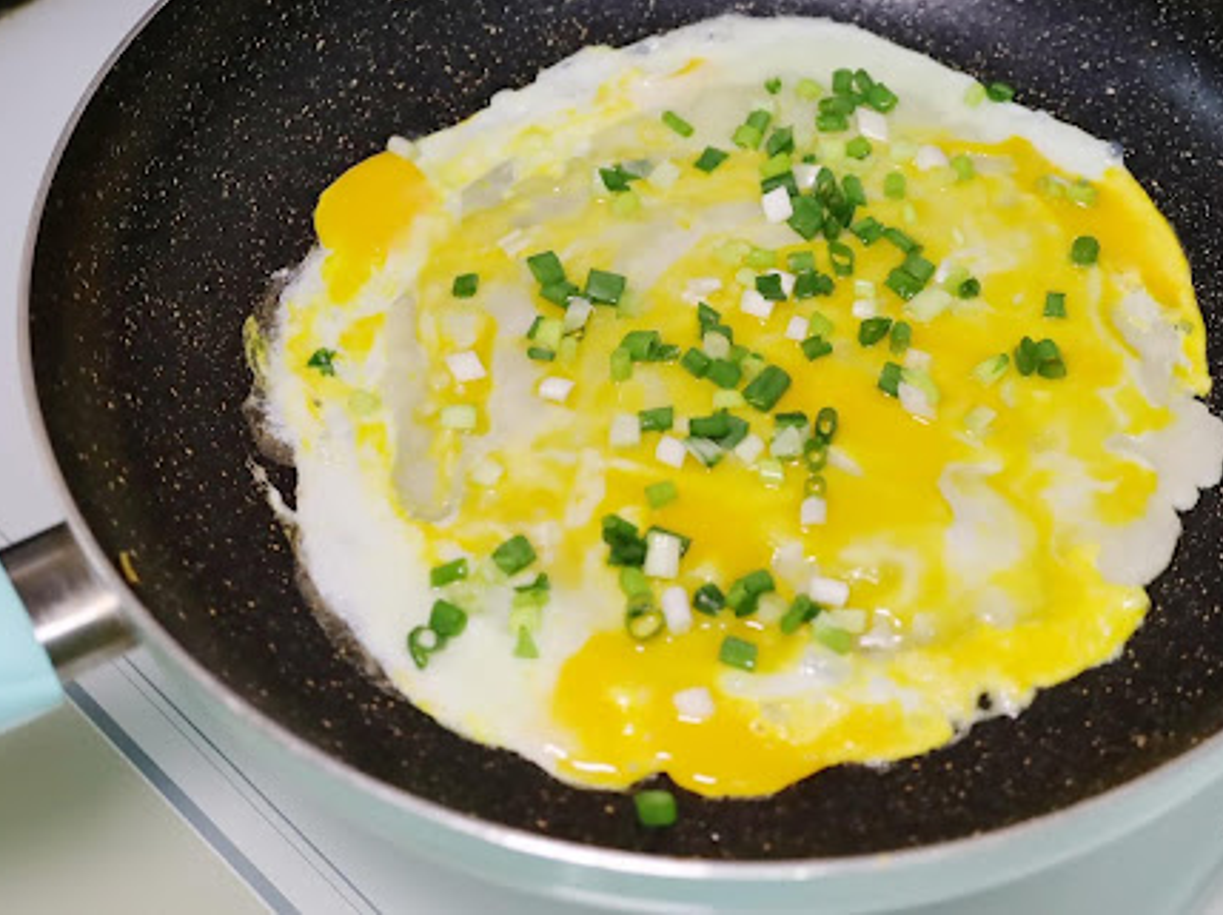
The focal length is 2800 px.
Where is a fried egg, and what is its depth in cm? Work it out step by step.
Position in the image: (736, 403)
Opposite edges: (266, 428), (1207, 377)
Size in the image = √((1207 - 266)² + (428 - 377)²) = 942 px
Actual size ≈ 20.6 cm
Distance from the camera = focal length · actual size / size in the image = 2800 · 20.6 / 942 = 61.2 cm
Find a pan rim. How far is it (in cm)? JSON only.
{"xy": [645, 865], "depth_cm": 49.7}
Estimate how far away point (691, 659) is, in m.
0.568
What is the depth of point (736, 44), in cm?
68.7
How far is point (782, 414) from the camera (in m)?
0.606
